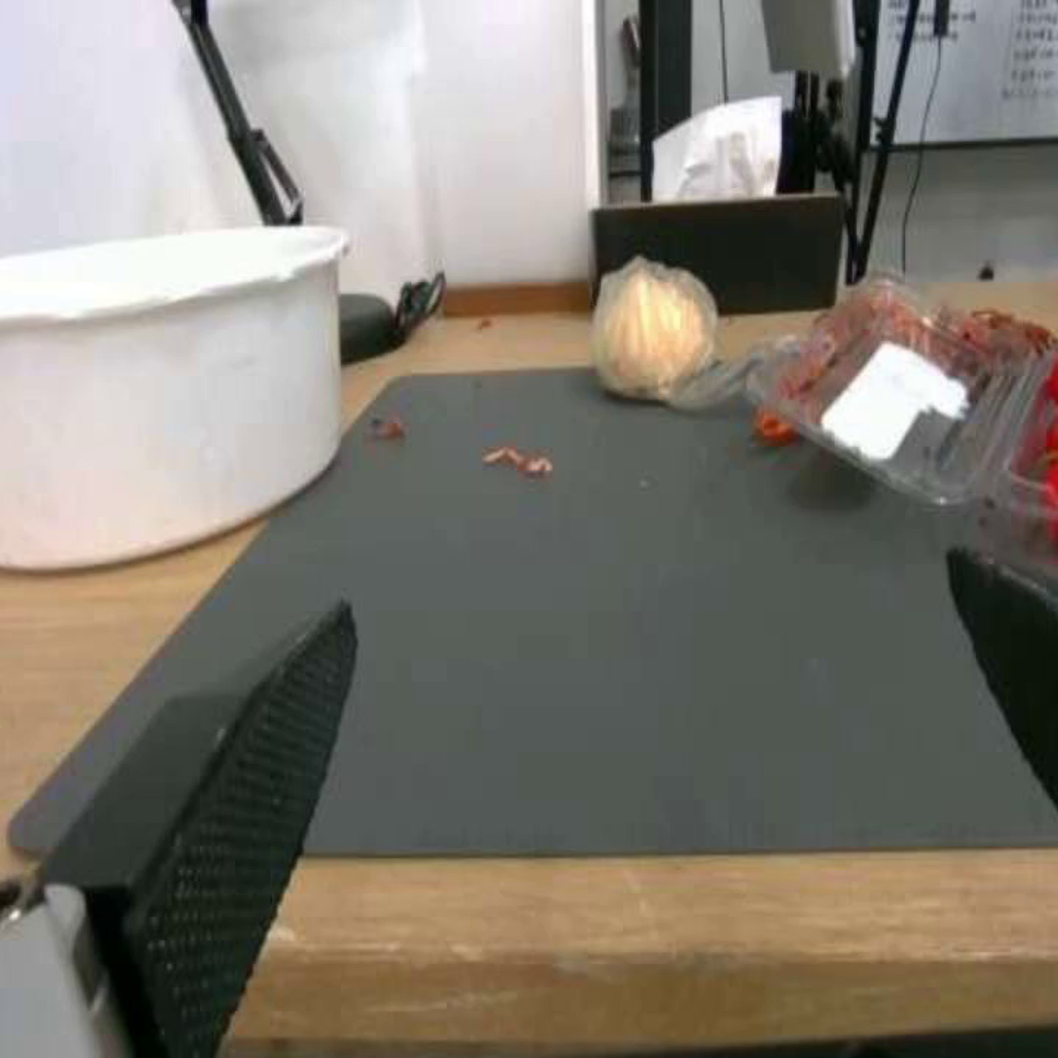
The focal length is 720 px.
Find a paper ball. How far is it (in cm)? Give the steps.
Pixel: (653, 328)
Opposite edges: (593, 315), (716, 350)
Size in pixels = √((716 − 593)² + (350 − 315)²) = 128 px
Real size ≈ 8.1 cm
Depth = focal length × real size / size in pixels = 720 × 8.1 / 128 = 45.6 cm
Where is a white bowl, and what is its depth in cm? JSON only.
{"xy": [102, 390], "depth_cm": 29.0}
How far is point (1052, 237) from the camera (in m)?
2.643
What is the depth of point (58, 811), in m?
0.205
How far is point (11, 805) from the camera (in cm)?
21.0
